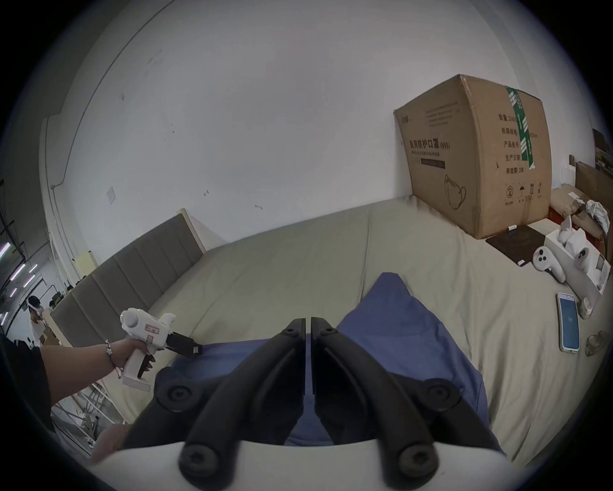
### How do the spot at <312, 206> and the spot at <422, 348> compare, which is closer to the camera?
The spot at <422, 348>

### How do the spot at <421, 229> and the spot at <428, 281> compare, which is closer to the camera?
The spot at <428, 281>

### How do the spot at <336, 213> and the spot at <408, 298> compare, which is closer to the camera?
The spot at <408, 298>

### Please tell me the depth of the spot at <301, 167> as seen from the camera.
965 mm

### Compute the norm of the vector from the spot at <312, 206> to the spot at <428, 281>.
813 mm

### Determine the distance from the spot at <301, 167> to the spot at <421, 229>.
707 mm

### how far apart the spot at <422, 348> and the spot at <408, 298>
125 mm

